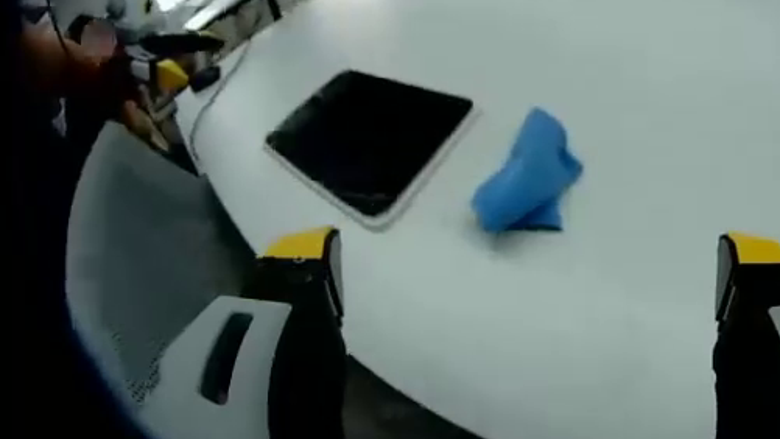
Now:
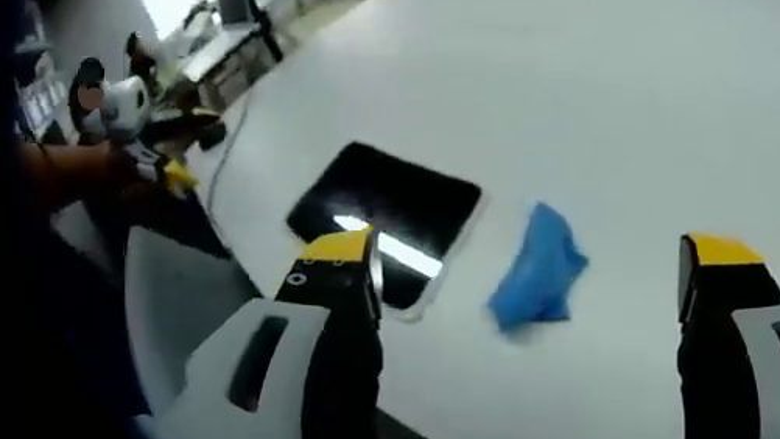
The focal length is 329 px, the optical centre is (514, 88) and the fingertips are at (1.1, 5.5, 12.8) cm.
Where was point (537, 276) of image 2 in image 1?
[527, 178]
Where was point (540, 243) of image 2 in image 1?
[532, 145]
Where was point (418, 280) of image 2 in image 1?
[395, 185]
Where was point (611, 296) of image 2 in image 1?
[609, 210]
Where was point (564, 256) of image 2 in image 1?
[557, 159]
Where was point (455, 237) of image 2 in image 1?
[440, 145]
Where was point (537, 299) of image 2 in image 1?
[525, 203]
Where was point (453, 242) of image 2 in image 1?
[438, 150]
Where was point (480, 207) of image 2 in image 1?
[469, 119]
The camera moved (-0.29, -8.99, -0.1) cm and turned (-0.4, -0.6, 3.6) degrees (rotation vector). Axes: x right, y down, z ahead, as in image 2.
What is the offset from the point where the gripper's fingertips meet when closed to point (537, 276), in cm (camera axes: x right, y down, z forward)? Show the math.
Match in image 1: (527, 178)
Lens distortion: too large to triangulate
Depth by eye ~ 22.2 cm
Right of the camera ~ 1.8 cm
Down from the camera ~ 14.4 cm
Offset = (right, down, depth) - fingertips = (1.8, 14.4, 22.2) - (1.1, 5.5, 12.8) = (0.7, 8.9, 9.4) cm
Would the fingertips close on that exact spot? no
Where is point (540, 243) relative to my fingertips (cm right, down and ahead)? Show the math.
Match in image 1: (532, 145)
Lens distortion: too large to triangulate
Depth by eye ~ 24.8 cm
Right of the camera ~ 2.1 cm
Down from the camera ~ 12.8 cm
Offset = (right, down, depth) - fingertips = (2.1, 12.8, 24.8) - (1.1, 5.5, 12.8) = (1.0, 7.3, 12.0) cm
Would the fingertips close on that exact spot? no
